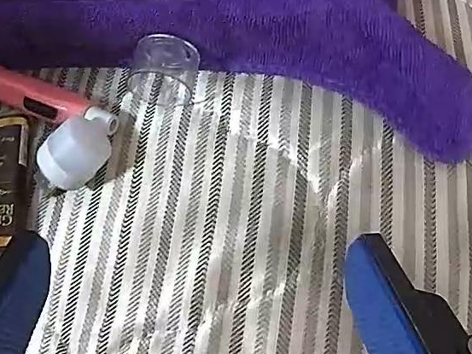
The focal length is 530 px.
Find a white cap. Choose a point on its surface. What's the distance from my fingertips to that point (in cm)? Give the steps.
Where the fingertips would meet: pixel (202, 248), depth ≈ 12.9 cm
White cap: pixel (76, 150), depth ≈ 19.3 cm
Ahead = object depth − fingertip depth = 19.3 − 12.9 = 6.4 cm
Right of the fingertips ≈ -4.7 cm
Down from the fingertips ≈ -1.9 cm
Straight-line distance = √(ahead² + right² + down²) = √(6.4² + (-4.7)² + (-1.9)²) = 8.2 cm
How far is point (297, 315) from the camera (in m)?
0.17
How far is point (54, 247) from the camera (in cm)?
19.8
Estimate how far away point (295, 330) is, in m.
0.16
